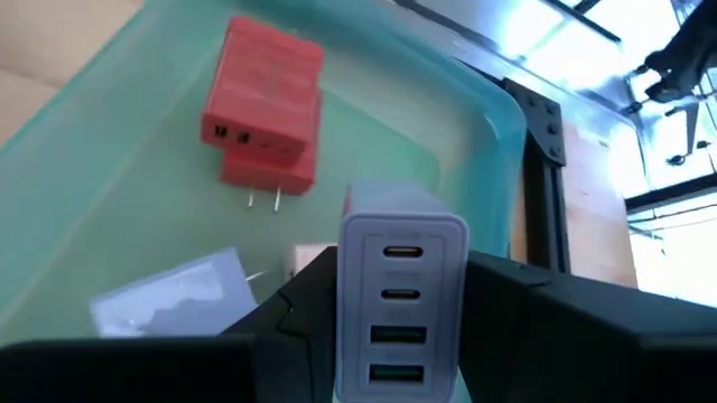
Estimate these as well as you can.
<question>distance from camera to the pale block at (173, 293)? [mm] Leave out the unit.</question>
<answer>145</answer>
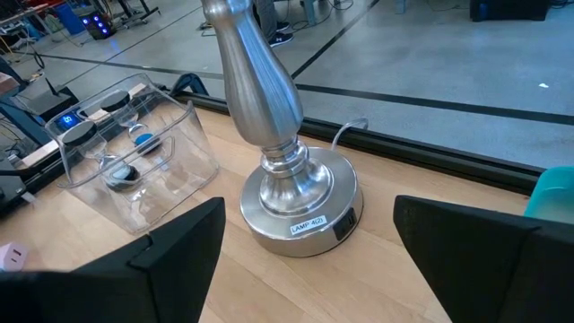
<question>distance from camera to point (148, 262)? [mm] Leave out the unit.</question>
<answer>60</answer>
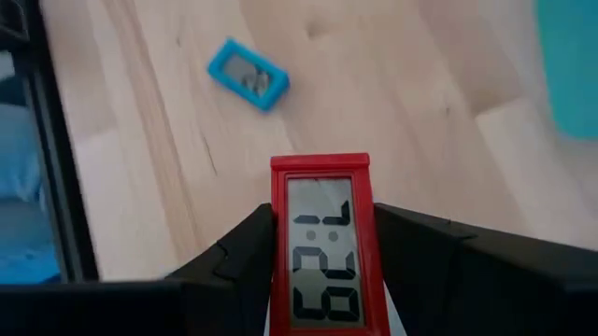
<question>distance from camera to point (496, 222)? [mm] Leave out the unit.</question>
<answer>222</answer>
